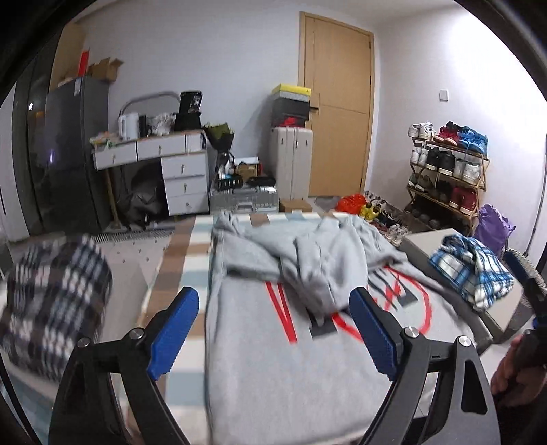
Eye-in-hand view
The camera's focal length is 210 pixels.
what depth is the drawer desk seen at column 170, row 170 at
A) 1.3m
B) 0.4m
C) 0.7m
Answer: A
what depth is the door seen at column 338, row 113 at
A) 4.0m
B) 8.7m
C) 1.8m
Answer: C
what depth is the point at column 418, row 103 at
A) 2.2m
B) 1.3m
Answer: B
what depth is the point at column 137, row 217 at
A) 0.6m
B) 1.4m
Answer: B
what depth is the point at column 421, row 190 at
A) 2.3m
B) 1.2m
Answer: B
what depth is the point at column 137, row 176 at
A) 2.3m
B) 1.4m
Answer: B
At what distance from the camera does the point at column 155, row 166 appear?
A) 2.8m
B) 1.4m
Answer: B
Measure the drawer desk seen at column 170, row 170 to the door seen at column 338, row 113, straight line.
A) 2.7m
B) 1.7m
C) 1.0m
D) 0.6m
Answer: B
